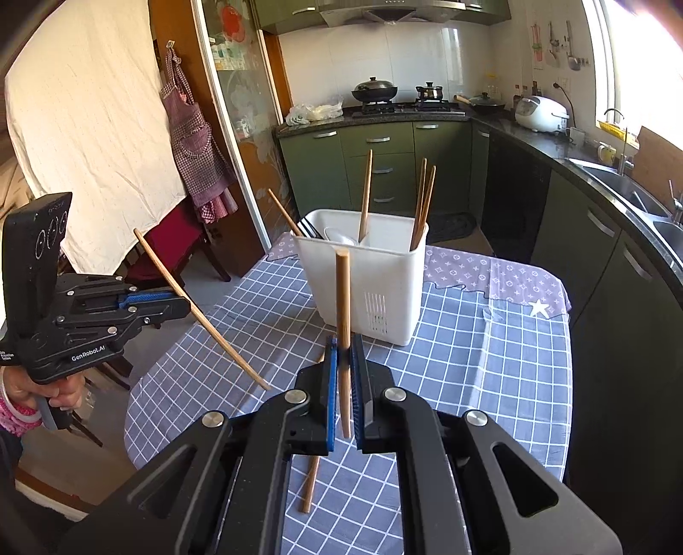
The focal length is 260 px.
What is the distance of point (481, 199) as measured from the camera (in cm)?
147.1

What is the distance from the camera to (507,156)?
0.97 m

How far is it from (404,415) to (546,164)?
42.18 inches

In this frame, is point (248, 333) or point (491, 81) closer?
point (248, 333)

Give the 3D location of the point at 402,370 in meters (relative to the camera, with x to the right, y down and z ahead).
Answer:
(0.079, 0.111, 0.309)

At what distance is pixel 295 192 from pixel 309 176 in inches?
6.68

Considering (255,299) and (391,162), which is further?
(391,162)

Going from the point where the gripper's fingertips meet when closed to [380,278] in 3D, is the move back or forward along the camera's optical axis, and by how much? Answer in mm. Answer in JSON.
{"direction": "forward", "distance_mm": 133}

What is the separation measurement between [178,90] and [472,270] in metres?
1.39

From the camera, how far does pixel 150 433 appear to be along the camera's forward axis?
27.2 centimetres

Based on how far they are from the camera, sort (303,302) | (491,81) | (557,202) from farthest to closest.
(491,81) > (557,202) > (303,302)

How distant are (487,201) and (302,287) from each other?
4.717ft

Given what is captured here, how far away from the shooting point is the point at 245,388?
0.33 metres

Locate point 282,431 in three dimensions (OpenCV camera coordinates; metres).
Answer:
(-0.016, 0.043, 0.066)

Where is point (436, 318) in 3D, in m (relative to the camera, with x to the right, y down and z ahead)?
(0.139, 0.052, 0.359)

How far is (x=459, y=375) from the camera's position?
28.5cm

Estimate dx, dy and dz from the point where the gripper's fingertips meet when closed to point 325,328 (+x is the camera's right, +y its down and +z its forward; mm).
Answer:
(-21, 32, 252)

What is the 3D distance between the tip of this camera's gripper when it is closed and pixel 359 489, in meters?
0.20

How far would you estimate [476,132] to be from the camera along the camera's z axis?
126.2 centimetres

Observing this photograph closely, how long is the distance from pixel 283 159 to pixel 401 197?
0.89 m

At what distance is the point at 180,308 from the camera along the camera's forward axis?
0.18 m

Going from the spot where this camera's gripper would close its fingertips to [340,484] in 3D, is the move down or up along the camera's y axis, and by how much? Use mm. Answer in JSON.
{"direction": "down", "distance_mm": 177}

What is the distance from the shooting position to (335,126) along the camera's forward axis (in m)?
1.46

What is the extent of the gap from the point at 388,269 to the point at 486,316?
0.20 meters

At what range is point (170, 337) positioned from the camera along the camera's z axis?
1.41 m

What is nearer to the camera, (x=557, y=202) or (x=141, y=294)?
(x=141, y=294)

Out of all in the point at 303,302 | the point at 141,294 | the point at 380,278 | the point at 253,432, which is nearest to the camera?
the point at 253,432
